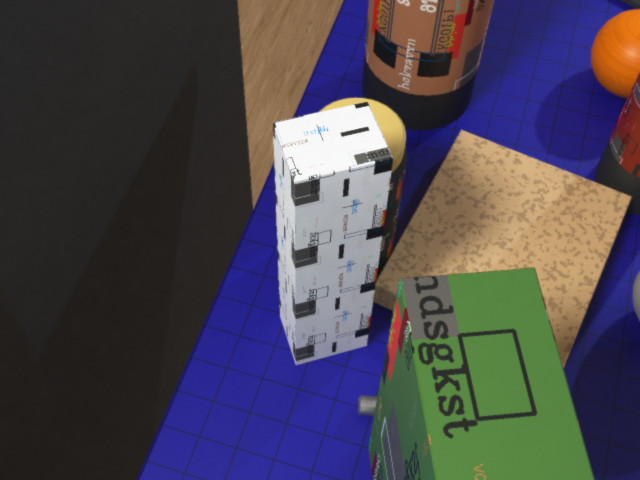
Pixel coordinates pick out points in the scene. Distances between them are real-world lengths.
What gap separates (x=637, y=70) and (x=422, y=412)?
16.61 inches

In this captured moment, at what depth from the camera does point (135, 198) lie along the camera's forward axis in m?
0.89

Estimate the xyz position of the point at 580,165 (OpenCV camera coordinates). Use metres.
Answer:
(0.197, -0.056, 0.672)

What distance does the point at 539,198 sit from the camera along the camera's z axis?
0.63 meters

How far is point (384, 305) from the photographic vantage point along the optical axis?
59.9 cm

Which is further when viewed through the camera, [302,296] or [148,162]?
[148,162]

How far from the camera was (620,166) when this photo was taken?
622 millimetres

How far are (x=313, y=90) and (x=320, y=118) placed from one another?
284mm

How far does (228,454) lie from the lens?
542 millimetres

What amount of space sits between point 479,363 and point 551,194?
0.990 feet

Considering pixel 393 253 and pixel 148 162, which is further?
pixel 148 162

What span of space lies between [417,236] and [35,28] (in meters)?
0.30

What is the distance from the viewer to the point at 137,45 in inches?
31.40

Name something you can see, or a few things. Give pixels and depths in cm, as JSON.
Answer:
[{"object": "box", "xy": [511, 229], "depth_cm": 61.0}]

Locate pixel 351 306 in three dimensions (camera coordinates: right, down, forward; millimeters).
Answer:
(19, 40, 531)

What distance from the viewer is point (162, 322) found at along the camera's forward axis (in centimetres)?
109.0

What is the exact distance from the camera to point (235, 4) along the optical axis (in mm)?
1042

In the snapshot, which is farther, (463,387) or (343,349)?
(343,349)
